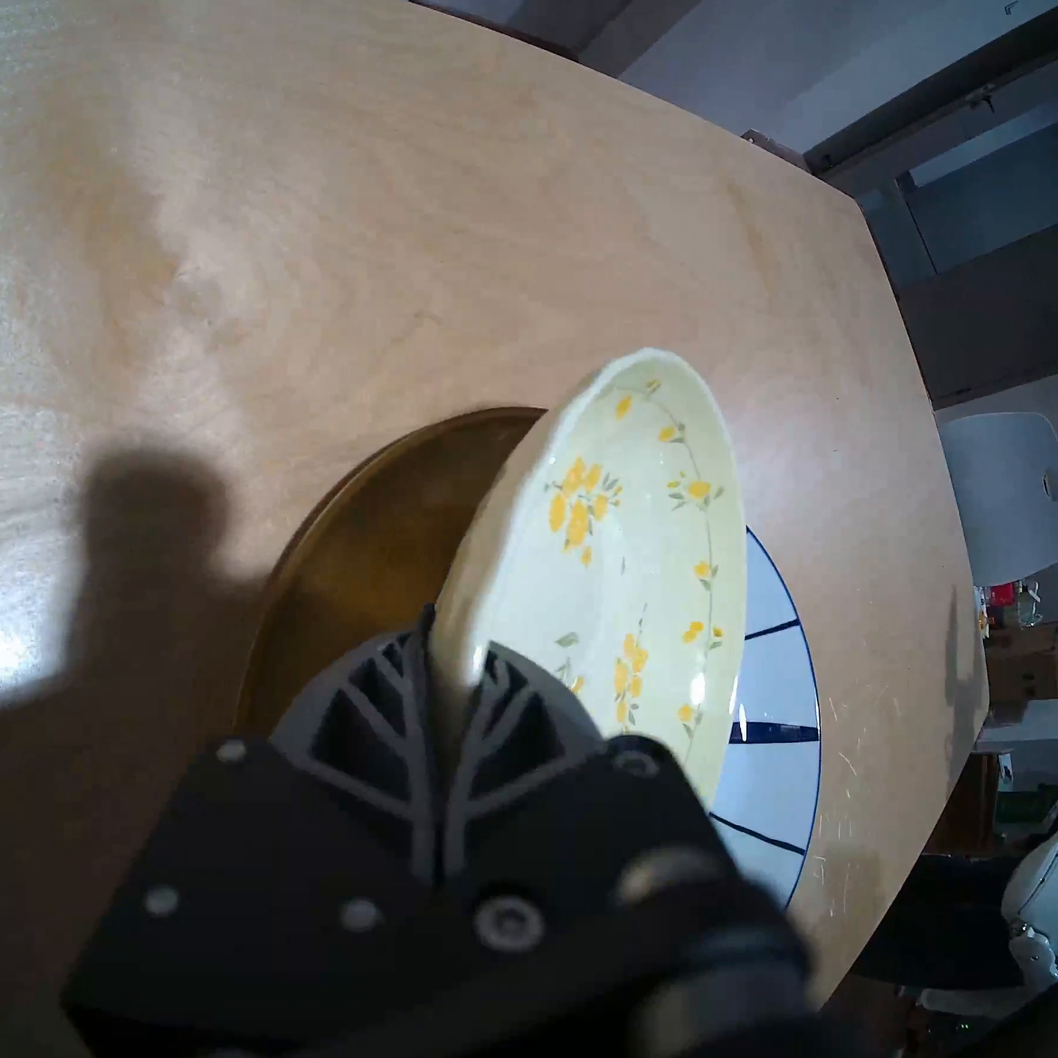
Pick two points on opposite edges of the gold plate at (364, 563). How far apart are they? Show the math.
Physical size ≈ 12.7 cm
Opposite edges: (238, 704), (507, 407)
Size in the image = √((507 - 238)² + (704 - 407)²) = 401 px
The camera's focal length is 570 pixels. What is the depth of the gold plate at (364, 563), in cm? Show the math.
Depth = focal length · physical size / size in the image = 570 · 12.7 / 401 = 18.1 cm
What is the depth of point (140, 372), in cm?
15.8
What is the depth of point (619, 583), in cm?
20.2
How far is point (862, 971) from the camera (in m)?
1.131
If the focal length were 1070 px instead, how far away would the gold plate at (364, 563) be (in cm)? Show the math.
Depth = focal length · physical size / size in the image = 1070 · 12.7 / 401 = 33.9 cm
